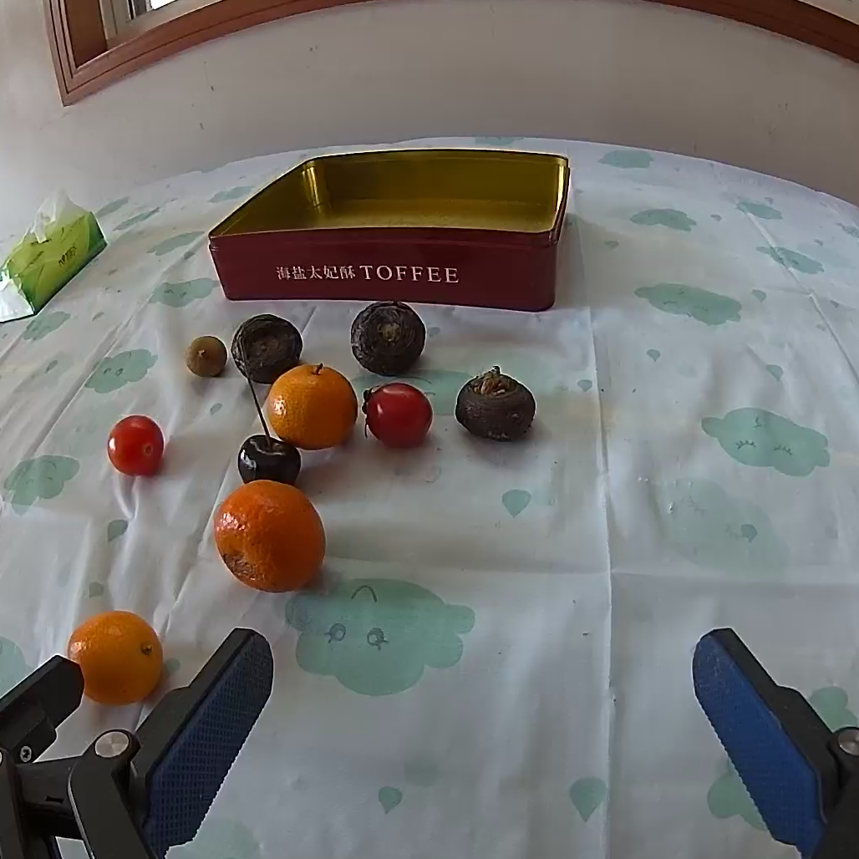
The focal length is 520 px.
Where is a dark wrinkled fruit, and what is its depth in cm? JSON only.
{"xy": [496, 407], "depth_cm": 21.6}
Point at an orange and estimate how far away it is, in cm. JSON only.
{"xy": [269, 527], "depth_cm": 16.0}
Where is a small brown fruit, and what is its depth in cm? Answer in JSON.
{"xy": [204, 358], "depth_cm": 25.0}
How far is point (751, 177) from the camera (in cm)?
49.5
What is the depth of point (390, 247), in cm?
27.0
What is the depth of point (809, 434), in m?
0.230
